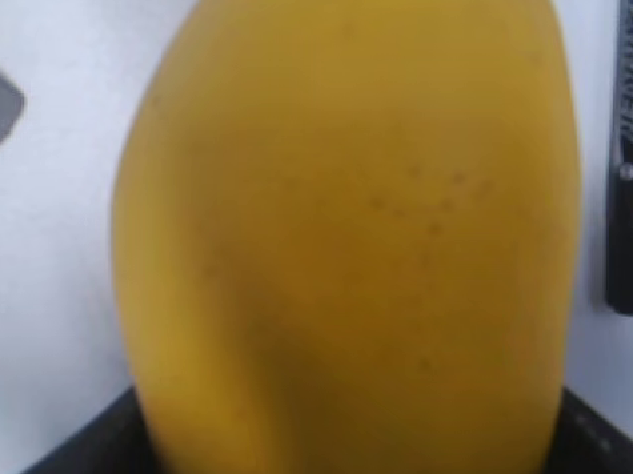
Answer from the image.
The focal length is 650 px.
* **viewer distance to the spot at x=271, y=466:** 7.6 centimeters.
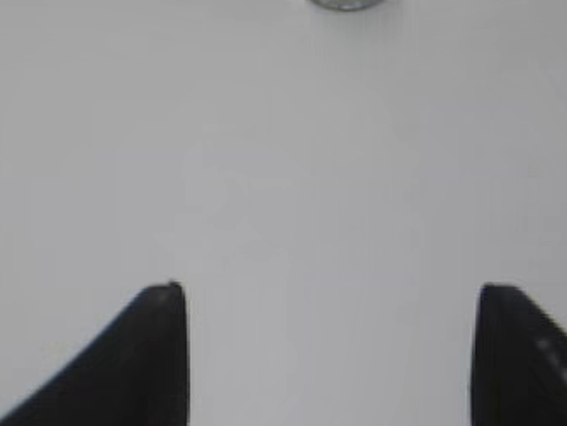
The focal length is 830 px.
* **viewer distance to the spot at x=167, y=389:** 10.9 centimeters.
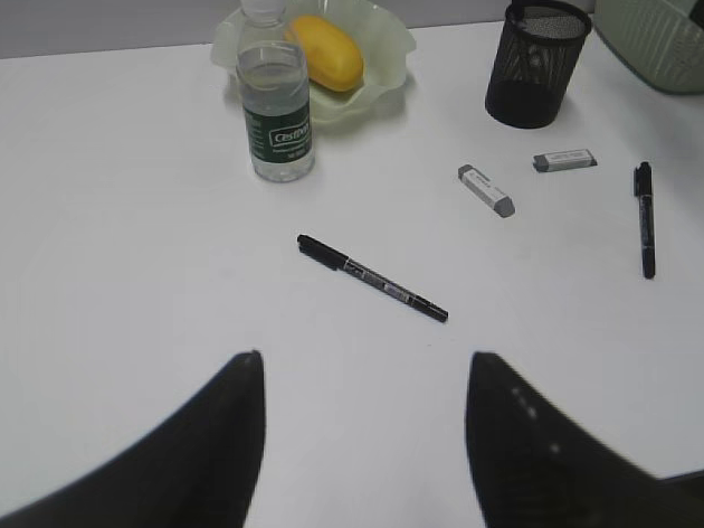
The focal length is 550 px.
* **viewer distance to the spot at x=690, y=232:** 48.7 centimeters.
